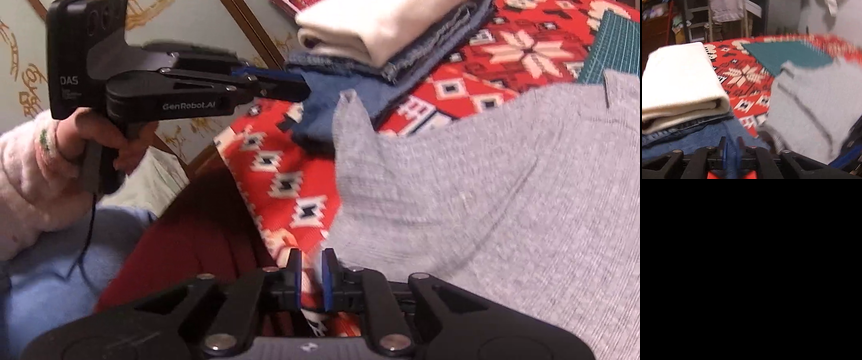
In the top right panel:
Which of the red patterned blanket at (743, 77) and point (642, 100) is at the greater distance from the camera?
red patterned blanket at (743, 77)
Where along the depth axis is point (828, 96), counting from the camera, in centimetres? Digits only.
30.9
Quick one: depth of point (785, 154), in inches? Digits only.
3.4
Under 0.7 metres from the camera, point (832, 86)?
yep
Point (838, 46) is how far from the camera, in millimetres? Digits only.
652
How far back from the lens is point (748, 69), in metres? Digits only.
0.347
